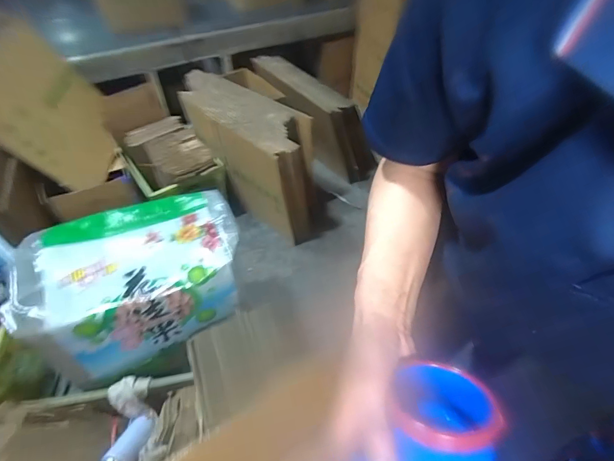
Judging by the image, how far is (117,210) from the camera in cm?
94.7

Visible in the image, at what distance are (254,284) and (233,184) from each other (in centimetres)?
48.4

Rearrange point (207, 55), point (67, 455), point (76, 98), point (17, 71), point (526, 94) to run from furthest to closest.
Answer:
1. point (207, 55)
2. point (76, 98)
3. point (17, 71)
4. point (67, 455)
5. point (526, 94)

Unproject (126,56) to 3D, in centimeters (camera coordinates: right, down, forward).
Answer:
(-82.0, -78.7, 156.8)

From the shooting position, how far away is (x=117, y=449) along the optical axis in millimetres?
823

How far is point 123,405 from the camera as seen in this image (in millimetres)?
906

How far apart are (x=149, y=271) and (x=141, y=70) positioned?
4.150 feet

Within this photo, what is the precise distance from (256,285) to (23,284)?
77.7 cm

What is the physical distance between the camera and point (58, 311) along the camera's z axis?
76.8cm

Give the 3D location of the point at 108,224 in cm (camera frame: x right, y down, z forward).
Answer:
(-52.7, -1.6, 91.6)

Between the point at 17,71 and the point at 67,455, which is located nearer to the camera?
the point at 67,455

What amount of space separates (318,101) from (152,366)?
115.4 centimetres

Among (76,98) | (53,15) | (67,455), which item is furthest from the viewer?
(53,15)

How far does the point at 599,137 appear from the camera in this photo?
0.17 metres

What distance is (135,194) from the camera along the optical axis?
138.2cm

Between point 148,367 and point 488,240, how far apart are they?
38.75 inches

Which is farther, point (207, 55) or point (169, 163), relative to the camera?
point (207, 55)

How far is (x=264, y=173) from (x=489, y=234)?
122.5 cm

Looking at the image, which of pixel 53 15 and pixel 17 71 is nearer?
pixel 17 71

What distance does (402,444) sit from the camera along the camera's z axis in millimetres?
226

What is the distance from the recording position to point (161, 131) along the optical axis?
4.959 feet

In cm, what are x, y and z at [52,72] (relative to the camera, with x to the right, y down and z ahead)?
(-100.0, -61.9, 136.3)

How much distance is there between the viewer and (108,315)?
31.33 inches
